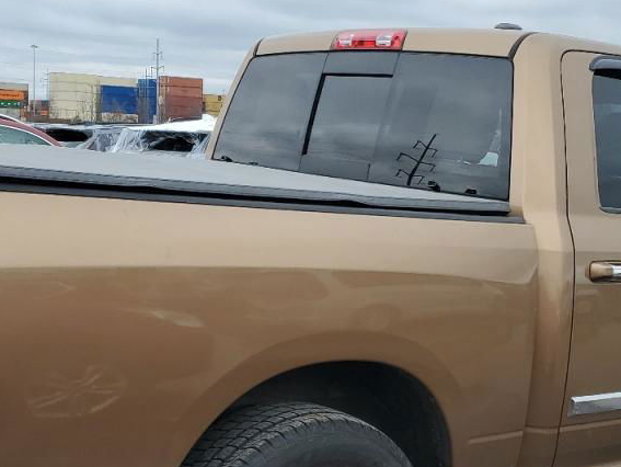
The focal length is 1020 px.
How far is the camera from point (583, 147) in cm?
328

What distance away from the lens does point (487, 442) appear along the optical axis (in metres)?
3.02

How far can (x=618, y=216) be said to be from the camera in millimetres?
3299

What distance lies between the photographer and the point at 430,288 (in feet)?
9.10

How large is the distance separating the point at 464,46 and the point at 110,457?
196 centimetres

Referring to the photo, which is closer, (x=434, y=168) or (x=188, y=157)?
(x=434, y=168)

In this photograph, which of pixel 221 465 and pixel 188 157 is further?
pixel 188 157

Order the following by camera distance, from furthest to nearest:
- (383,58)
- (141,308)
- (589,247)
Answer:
1. (383,58)
2. (589,247)
3. (141,308)

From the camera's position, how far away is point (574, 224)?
3146 mm

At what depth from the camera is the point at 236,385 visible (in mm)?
2432

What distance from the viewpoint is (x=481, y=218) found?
2.99m

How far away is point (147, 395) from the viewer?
7.40 feet

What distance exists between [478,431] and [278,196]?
0.98 meters

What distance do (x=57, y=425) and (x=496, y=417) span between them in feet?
4.61

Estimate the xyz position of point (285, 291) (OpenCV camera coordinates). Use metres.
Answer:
(-0.06, 0.14, 2.47)

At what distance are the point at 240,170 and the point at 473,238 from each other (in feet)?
2.91

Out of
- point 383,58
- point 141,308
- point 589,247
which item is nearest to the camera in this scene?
point 141,308

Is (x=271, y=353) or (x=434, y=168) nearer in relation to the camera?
(x=271, y=353)

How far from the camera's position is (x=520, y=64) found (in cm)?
333

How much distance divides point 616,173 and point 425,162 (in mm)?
623

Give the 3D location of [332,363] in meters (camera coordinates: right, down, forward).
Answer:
(0.06, 0.35, 2.75)

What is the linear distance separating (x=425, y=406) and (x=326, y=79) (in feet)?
4.96

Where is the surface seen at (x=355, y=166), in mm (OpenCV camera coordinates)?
(160, -235, 3667)
